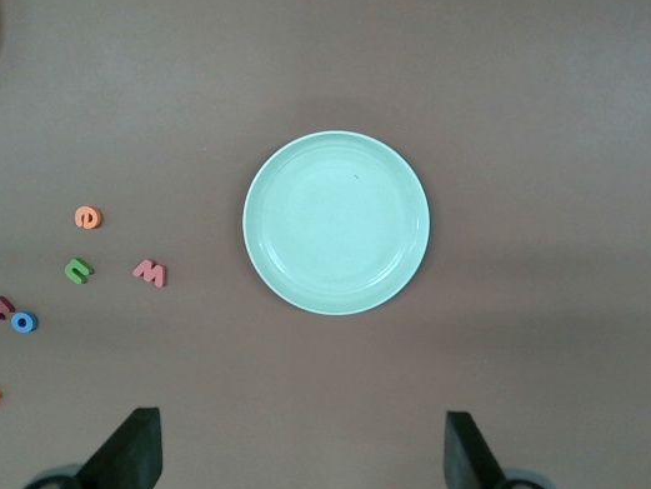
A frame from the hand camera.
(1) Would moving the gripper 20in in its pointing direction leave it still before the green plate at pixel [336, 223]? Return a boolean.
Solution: false
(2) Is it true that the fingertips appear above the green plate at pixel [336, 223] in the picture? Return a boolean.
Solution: False.
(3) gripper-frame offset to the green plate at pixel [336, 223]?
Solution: It's 0.01m right, 0.04m up and 0.38m forward in the gripper's frame.
